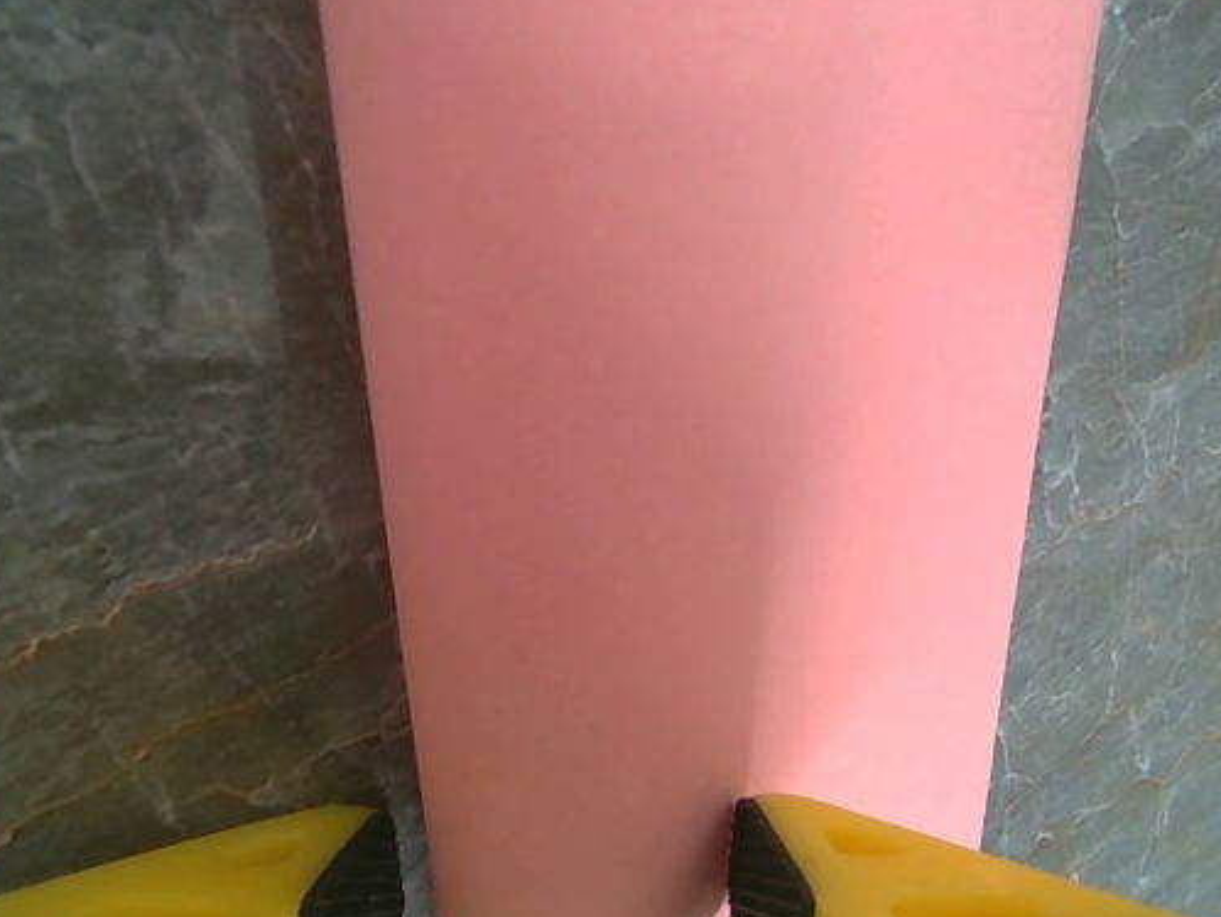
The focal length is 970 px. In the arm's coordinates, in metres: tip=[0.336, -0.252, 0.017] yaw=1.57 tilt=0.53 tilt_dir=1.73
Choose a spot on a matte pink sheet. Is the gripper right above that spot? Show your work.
Matte pink sheet: at (709, 165)
Where the gripper would land: (554, 837)
Offset right in the picture ≈ 0.015 m
Offset up in the picture ≈ 0.062 m
Picture right, in the arm's axes = (cos(yaw), sin(yaw)) = (cos(1.57), sin(1.57)) = (0.001, 1.000)
Picture up, in the arm's axes = (-sin(yaw), cos(yaw)) = (-1.000, 0.001)
Move = offset right * picture right + offset up * picture up = 0.015 * (0.001, 1.000) + 0.062 * (-1.000, 0.001) = (-0.062, 0.015) m
Target = tip + move = (0.336, -0.252) + (-0.062, 0.015) = (0.274, -0.237) m
Distance to move = sqrt((-0.062)^2 + 0.015^2) = 0.064 m
Lined up (within 0.02 m)? 0.064 >= 0.02, so no
